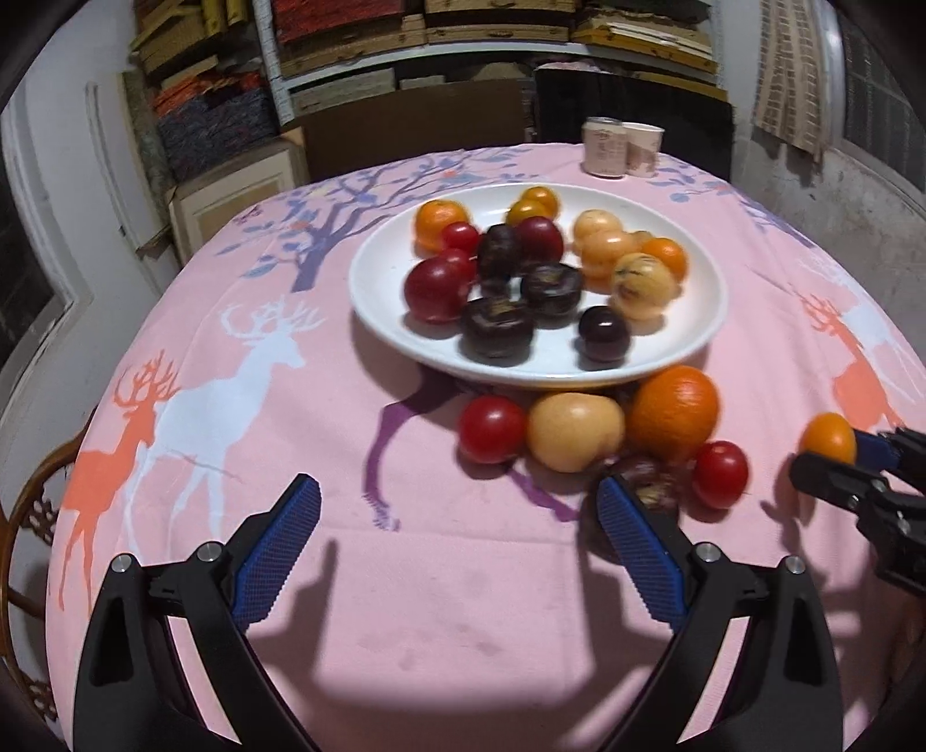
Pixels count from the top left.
camera-to-dark purple fruit seen at 602,327 distance: 162mm
the small red tomato seen at 493,424 width estimate: 28mm
dist the white plate seen at 384,260 to the can seen at 602,134: 379mm
